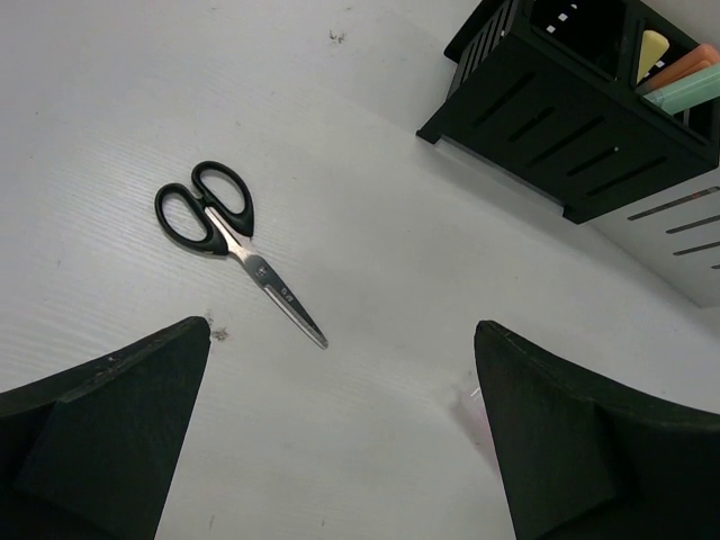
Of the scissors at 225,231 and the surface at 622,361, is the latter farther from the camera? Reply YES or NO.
YES
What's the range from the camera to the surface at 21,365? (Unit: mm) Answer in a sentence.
The estimated depth of the surface at 21,365 from the camera is 254 millimetres.
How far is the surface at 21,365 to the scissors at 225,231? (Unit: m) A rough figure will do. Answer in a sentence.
The segment joining the surface at 21,365 and the scissors at 225,231 has a length of 0.14 metres.
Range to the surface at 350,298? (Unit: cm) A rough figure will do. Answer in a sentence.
The surface at 350,298 appears at a camera distance of 33 centimetres.
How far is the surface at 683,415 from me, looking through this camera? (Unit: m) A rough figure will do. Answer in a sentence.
The camera sees the surface at 683,415 at a depth of 0.07 metres.
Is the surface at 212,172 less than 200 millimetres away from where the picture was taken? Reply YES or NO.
NO
